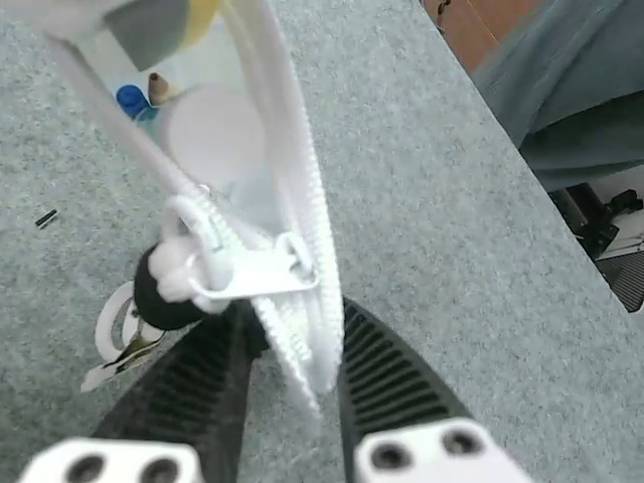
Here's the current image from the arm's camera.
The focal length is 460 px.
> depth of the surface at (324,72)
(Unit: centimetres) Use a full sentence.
The distance between the lens and the surface at (324,72) is 36.9 centimetres.
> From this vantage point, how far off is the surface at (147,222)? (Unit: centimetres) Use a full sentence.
The camera depth at the surface at (147,222) is 27.4 centimetres.
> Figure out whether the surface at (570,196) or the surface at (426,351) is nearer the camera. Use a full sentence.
From the camera's viewpoint, the closer of the surface at (426,351) and the surface at (570,196) is the surface at (426,351).
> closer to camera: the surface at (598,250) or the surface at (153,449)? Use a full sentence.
Measured from the camera, the closer of the surface at (598,250) and the surface at (153,449) is the surface at (153,449).
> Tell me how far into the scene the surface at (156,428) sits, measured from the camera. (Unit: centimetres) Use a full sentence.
The z-distance from the camera to the surface at (156,428) is 8.4 centimetres.
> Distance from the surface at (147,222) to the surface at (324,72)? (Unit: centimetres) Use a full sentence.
The direct distance between the surface at (324,72) and the surface at (147,222) works out to 19.0 centimetres.
